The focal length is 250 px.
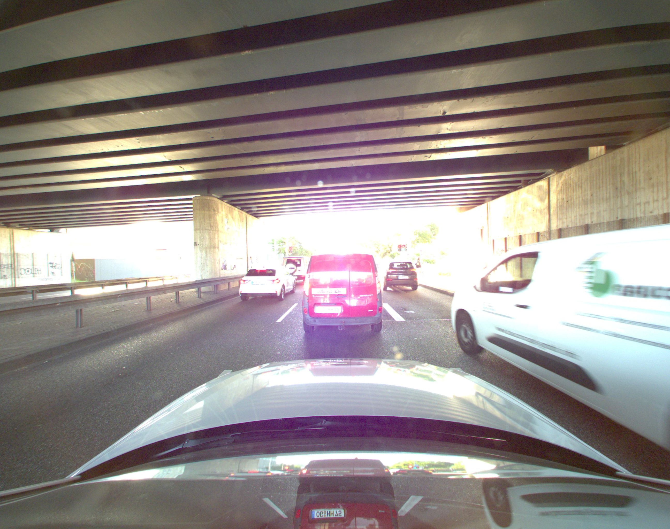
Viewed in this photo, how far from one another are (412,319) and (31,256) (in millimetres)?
31220

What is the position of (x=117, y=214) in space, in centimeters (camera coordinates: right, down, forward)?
(-1562, -337, 1767)

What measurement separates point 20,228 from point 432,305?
31.9 metres

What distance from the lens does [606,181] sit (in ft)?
26.2

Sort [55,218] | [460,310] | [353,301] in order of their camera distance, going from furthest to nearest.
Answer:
[55,218], [353,301], [460,310]

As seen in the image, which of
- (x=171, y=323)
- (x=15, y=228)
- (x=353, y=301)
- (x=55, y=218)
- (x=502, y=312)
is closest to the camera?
(x=502, y=312)

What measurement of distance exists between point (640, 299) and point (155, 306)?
34.2 feet

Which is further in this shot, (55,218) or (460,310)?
(55,218)

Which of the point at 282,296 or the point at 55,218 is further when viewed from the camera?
the point at 55,218

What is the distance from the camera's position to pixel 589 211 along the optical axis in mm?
8586

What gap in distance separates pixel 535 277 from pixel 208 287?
13.0m

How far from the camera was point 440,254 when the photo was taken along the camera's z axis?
6600 cm

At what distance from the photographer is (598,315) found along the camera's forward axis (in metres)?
2.06

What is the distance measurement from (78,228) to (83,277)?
7278 mm

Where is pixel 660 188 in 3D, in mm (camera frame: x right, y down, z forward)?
(8499, -1959, 6642)

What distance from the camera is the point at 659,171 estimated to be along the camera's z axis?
6652 mm

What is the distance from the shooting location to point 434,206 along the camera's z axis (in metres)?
18.1

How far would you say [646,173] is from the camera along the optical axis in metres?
6.93

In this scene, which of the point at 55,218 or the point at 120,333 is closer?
the point at 120,333

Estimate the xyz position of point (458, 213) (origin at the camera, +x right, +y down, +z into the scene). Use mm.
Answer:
(8920, -3680, 18838)

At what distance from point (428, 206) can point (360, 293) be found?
14949 millimetres

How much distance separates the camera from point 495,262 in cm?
359

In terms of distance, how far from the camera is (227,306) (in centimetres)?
892
